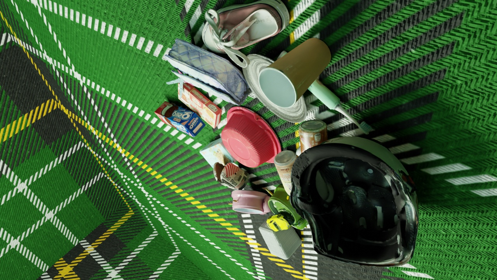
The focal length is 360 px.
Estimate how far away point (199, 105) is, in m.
1.026
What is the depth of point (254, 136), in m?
0.922
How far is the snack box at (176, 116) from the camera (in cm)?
112.9
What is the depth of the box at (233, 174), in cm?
108.9
